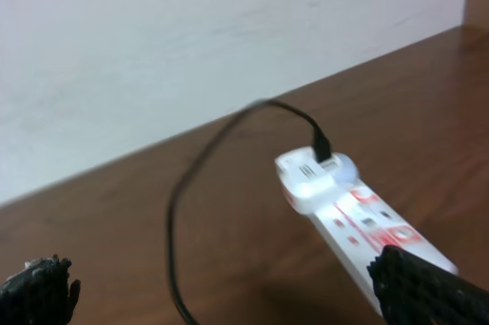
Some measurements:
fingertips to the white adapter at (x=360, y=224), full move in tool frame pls 0.131 m to the right; 0.087 m down; 0.158 m forward
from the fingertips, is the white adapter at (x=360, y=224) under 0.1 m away no
